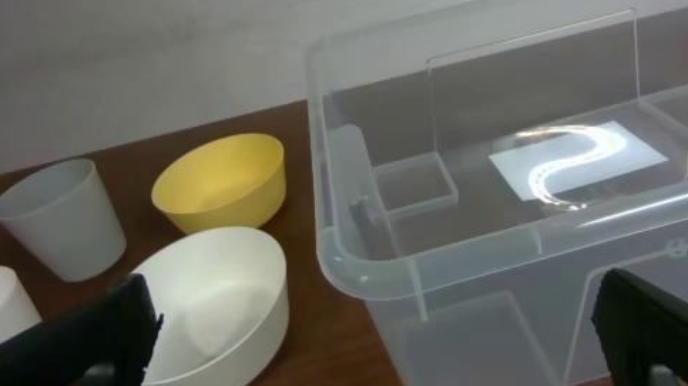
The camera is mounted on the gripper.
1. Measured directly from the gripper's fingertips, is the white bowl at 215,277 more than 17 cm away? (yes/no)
yes
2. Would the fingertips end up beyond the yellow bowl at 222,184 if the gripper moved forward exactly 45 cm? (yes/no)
yes
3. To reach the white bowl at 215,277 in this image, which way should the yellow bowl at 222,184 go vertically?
down
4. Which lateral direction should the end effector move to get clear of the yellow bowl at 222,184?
right
